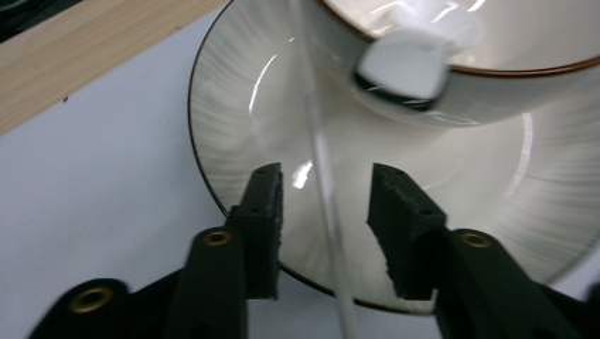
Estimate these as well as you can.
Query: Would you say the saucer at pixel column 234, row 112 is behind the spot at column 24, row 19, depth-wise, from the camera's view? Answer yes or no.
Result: no
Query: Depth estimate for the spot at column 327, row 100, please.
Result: approximately 15.7cm
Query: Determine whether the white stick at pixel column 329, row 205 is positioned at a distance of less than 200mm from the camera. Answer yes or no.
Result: yes
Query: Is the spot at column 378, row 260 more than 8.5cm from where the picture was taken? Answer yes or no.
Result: yes
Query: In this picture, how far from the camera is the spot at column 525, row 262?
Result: approximately 11.0cm
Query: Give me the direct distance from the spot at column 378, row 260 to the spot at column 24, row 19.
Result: approximately 28.8cm
